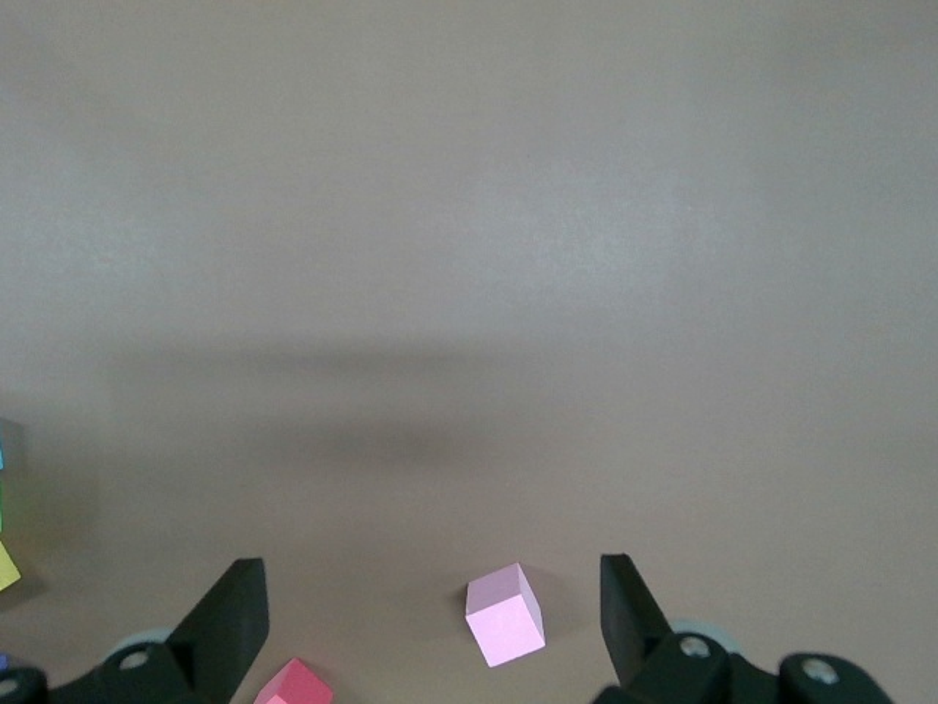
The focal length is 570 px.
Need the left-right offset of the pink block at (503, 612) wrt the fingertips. 4.4 cm to the right.
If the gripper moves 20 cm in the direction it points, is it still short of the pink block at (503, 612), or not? Yep.
